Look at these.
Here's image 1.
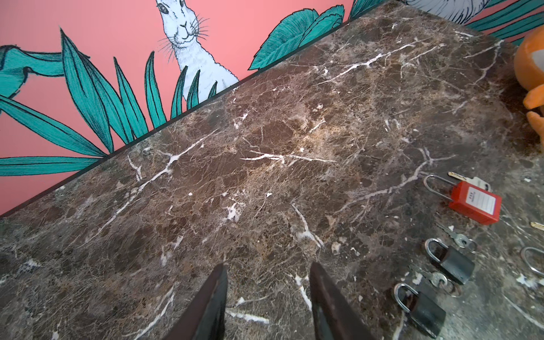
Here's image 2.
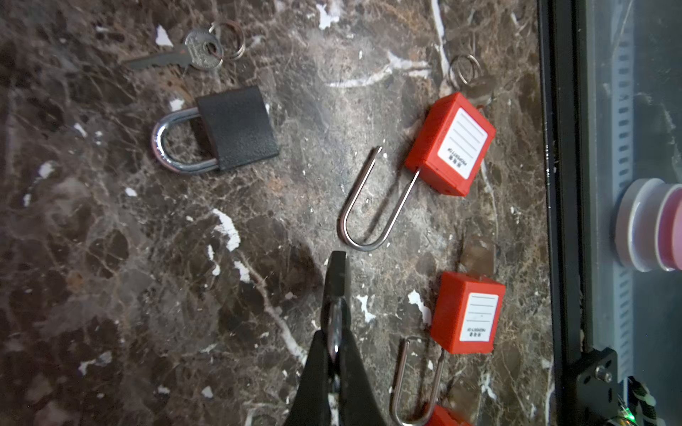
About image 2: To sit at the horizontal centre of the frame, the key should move right.
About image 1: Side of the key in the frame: right.
